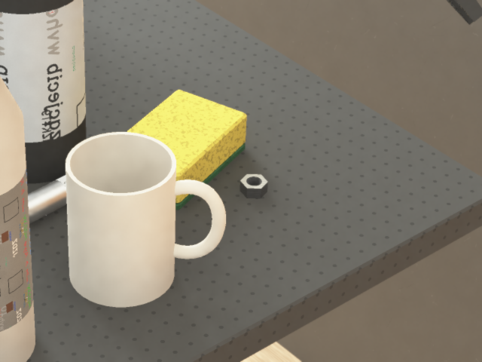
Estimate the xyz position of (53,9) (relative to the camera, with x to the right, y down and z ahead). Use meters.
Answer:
(-0.140, -0.128, 1.122)

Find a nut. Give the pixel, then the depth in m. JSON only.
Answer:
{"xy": [254, 185], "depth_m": 1.214}

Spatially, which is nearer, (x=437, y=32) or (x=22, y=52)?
(x=22, y=52)

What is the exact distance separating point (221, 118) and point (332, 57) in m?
0.686

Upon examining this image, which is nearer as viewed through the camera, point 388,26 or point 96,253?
point 96,253

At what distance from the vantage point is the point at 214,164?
121.3 centimetres

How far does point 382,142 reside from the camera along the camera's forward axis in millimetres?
1273

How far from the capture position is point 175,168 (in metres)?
1.058

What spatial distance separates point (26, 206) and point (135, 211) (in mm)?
91

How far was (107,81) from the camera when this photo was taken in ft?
4.381

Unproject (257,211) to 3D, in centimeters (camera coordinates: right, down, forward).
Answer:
(1.3, 2.4, 118.8)

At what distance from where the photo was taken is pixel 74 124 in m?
1.197

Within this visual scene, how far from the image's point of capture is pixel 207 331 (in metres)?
1.071

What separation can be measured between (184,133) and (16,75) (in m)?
0.148

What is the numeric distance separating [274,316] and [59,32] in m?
0.269

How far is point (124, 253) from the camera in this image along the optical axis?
41.72 inches

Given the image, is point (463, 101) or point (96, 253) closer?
point (96, 253)

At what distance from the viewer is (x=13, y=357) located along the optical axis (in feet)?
3.355
